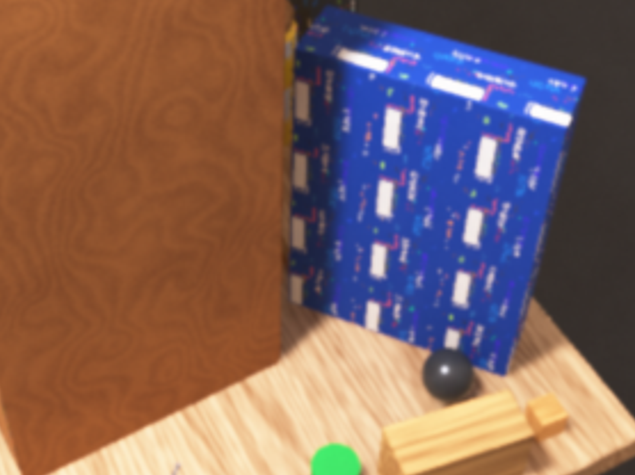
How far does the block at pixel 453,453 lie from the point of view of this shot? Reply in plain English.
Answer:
Around 78.4 cm.
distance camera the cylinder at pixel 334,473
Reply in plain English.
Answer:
That's 81.5 cm.
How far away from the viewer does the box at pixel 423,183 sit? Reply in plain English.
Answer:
Looks like 79.2 cm.
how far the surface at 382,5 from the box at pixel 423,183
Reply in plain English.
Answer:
Straight line: 215.5 cm.
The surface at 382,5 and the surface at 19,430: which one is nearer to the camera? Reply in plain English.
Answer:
The surface at 19,430, I think.
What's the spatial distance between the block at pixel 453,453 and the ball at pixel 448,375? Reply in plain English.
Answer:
~8.7 cm
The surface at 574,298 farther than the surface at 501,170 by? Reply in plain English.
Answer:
About 144.5 cm further away.
